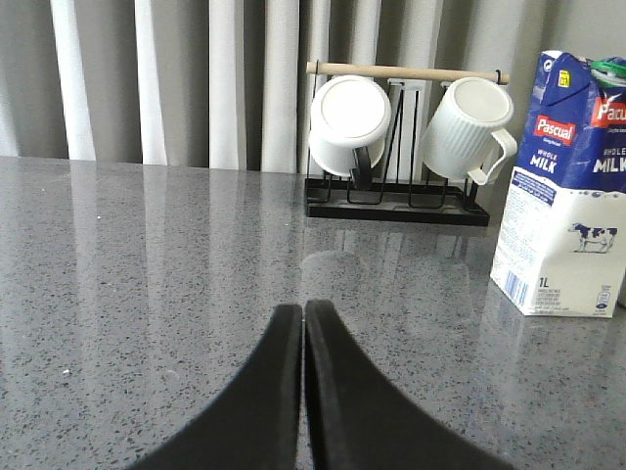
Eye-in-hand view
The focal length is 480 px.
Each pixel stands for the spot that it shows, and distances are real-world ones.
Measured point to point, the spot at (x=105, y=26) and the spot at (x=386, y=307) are 608 millimetres apart.
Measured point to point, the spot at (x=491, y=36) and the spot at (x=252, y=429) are 748 millimetres apart.
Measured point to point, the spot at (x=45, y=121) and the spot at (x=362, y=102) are 546 millimetres apart.
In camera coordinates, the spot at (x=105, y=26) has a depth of 719 millimetres.
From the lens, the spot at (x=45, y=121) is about 771 millimetres away.
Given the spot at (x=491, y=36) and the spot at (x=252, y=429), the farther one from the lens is the spot at (x=491, y=36).
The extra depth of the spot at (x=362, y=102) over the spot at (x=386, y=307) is 122 millimetres.
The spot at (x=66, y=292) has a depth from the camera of 389 millimetres.
